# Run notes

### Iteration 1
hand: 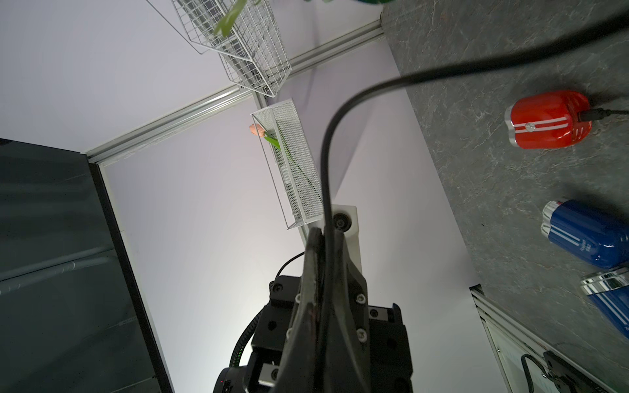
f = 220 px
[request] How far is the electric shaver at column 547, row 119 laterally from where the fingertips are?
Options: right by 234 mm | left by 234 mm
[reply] right by 234 mm

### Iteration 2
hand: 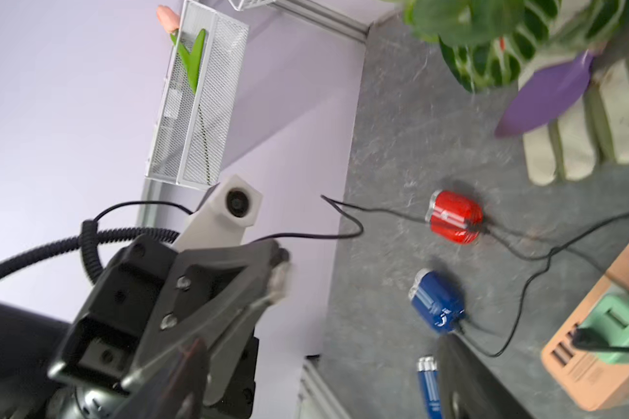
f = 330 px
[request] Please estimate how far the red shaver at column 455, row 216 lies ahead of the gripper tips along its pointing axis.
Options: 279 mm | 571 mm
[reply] 279 mm

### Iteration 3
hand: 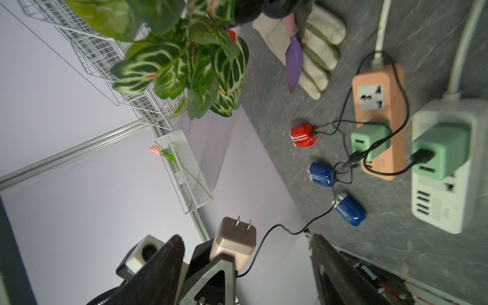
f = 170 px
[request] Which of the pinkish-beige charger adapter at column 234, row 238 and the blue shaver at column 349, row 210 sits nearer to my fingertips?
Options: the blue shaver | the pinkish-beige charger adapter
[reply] the pinkish-beige charger adapter

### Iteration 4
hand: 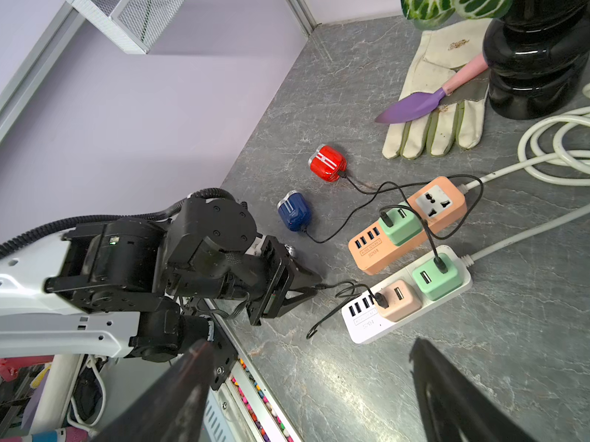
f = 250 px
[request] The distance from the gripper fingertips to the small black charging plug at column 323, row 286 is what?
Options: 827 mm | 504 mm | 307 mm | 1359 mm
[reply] 307 mm
